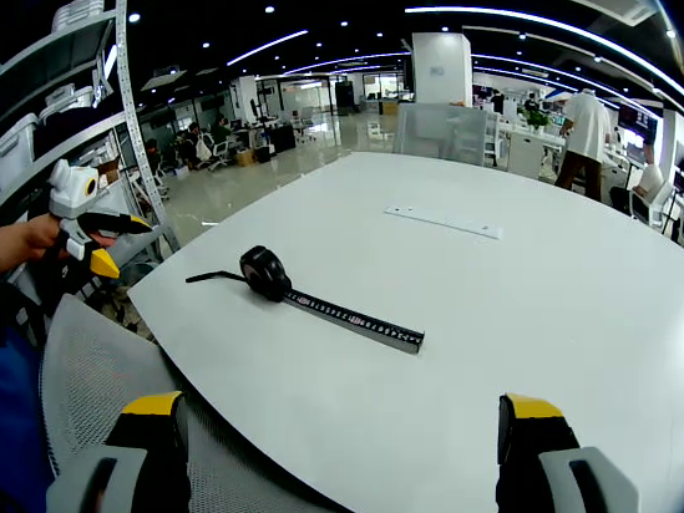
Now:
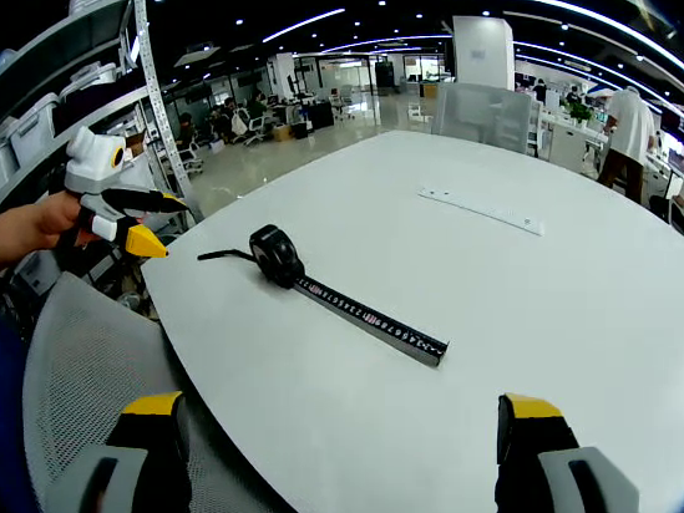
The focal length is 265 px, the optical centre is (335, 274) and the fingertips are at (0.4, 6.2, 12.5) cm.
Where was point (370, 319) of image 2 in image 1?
[355, 320]
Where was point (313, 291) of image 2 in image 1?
[301, 302]
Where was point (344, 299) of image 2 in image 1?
[330, 306]
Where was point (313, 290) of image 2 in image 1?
[301, 301]
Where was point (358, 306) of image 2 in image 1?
[343, 311]
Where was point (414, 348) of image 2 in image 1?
[395, 340]
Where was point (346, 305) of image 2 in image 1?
[333, 311]
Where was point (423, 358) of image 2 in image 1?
[404, 347]
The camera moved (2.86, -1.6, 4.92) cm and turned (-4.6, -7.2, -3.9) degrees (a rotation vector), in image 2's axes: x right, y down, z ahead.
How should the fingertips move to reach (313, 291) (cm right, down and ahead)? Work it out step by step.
In image 1: (301, 302)
Lens distortion: small
Without the rotation = (301, 302) rotated by (4.6, 7.2, 3.9) degrees = (333, 279)
Shift in x = 333 - 313 = 20 px
Pixels from centre = 333 - 335 = -2 px
Depth = (focal length * move right - pixels from centre * move ahead) / shift = (265 * 2.86 - (-2) * 4.92) / 20 = (757.9 - (-9.84)) / 20 = 767.74 / 20 = 38.4 cm
Right of the camera ~ -3.3 cm
Down from the camera ~ 2.6 cm
Offset = (right, down, depth) - fingertips = (-3.3, 2.6, 38.4) - (0.4, 6.2, 12.5) = (-3.7, -3.6, 25.9) cm
Between the fingers? no
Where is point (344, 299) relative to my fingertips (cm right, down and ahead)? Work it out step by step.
In image 1: (330, 306)
Lens distortion: small
Without the rotation = (330, 306) rotated by (4.6, 7.2, 3.9) degrees = (362, 285)
Shift in x = 362 - 344 = 18 px
Pixels from centre = 362 - 335 = 27 px
Depth = (focal length * move right - pixels from centre * move ahead) / shift = (265 * 2.86 - 27 * 4.92) / 18 = (757.9 - 132.84) / 18 = 625.06 / 18 = 34.7 cm
Right of the camera = (x - centre x) * depth / focal length = (344 - 335) * 34.7 / 265 = 1.2 cm
Down from the camera = (y - centre y) * depth / focal length = (299 - 274) * 34.7 / 265 = 3.3 cm
Offset = (right, down, depth) - fingertips = (1.2, 3.3, 34.7) - (0.4, 6.2, 12.5) = (0.8, -2.9, 22.2) cm
Between the fingers? no
